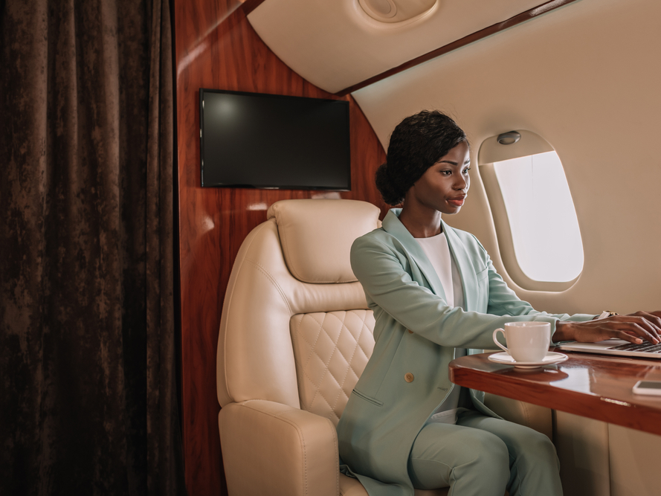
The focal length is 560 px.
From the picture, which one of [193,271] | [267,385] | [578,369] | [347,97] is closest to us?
[578,369]

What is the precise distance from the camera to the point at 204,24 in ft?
6.97

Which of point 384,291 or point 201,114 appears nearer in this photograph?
point 384,291

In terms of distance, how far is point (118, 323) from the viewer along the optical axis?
6.70ft

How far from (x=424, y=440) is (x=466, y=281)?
47cm

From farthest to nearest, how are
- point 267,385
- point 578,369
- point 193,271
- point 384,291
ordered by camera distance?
point 193,271 → point 267,385 → point 384,291 → point 578,369

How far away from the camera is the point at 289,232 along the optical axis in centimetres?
196

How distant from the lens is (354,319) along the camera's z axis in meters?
2.04

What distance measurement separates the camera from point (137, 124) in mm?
2150

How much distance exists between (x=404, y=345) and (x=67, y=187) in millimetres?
1354

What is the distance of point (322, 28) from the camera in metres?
2.01

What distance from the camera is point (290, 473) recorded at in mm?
1349

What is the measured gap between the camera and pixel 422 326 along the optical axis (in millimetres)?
1335

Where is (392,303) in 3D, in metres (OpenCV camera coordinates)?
(0.15, 0.14, 1.42)

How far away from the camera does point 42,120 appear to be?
1951 millimetres

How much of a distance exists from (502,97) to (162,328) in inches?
57.7

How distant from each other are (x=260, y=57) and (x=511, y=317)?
1544 millimetres

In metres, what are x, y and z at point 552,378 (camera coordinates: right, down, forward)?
(0.37, 0.22, 0.93)

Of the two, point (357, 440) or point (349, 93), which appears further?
point (349, 93)

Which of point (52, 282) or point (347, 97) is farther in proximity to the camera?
point (347, 97)

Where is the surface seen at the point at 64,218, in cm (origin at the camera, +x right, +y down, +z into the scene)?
(-96, -11, 204)

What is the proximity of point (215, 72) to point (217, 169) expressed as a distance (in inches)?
14.8

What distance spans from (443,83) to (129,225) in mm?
1303
